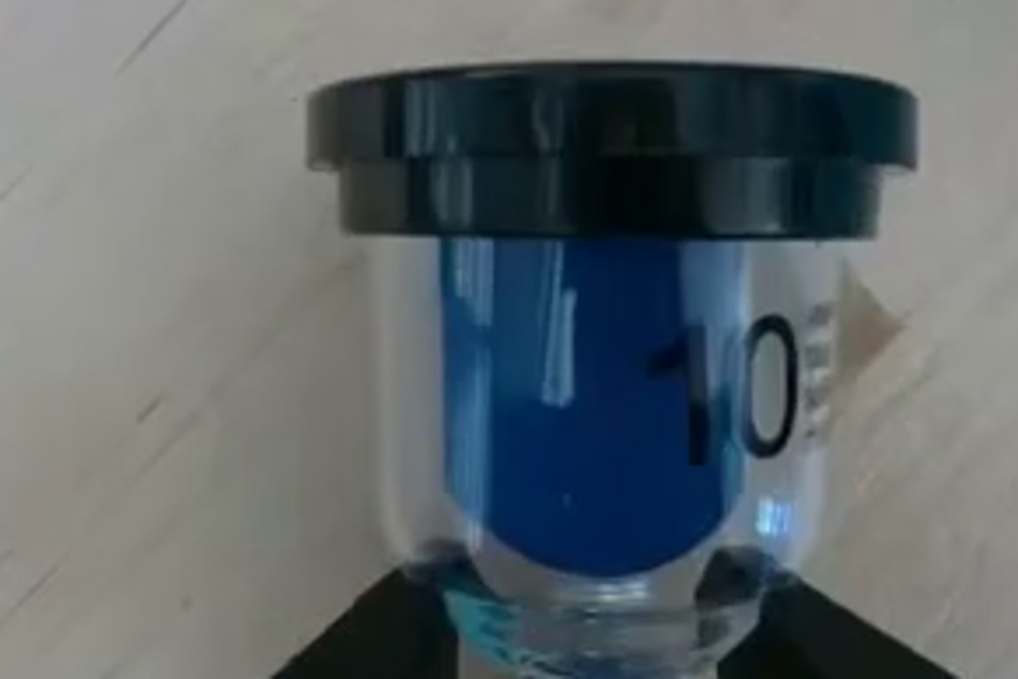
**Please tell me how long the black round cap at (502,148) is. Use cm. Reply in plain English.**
4.6 cm.

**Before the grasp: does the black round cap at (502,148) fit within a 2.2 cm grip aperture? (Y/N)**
Y

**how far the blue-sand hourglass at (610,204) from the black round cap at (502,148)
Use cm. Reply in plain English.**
Best guess: 0.8 cm.

